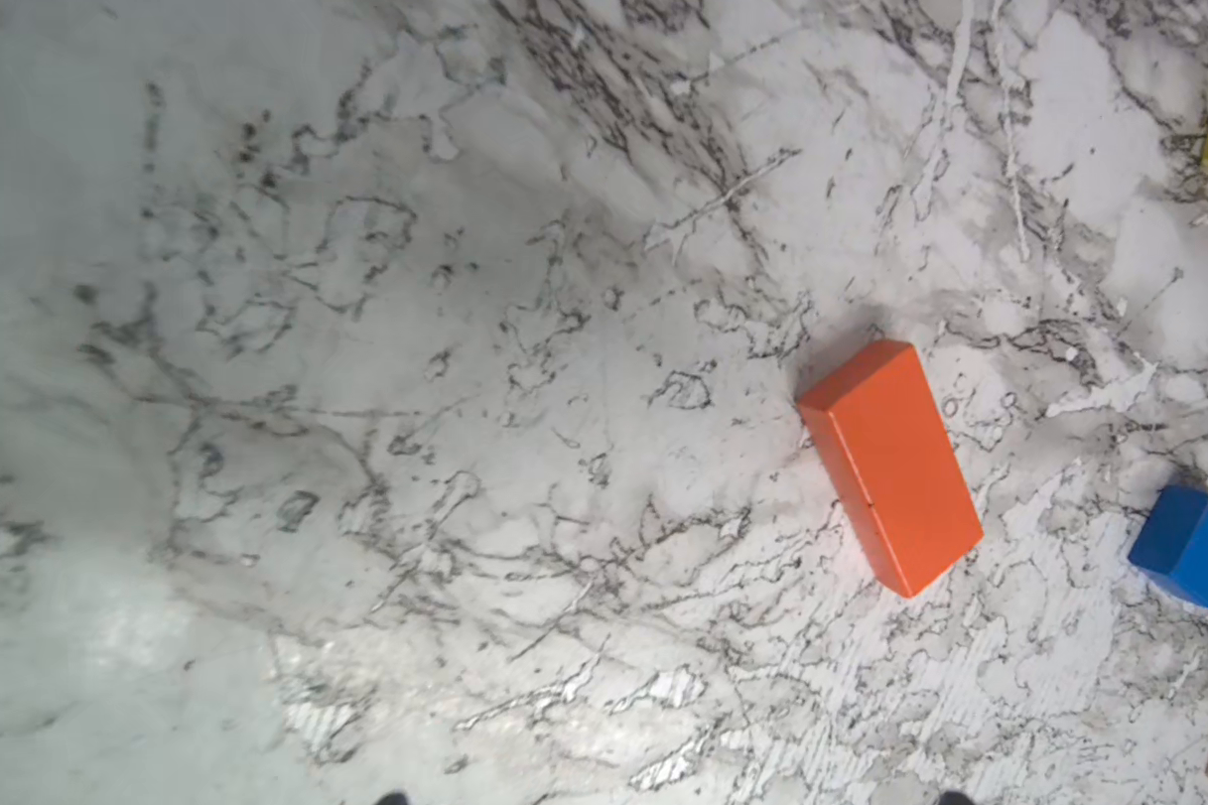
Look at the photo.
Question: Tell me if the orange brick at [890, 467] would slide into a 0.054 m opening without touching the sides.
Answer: yes

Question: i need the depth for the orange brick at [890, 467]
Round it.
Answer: 17 cm

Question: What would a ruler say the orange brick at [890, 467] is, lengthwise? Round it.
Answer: 6 cm

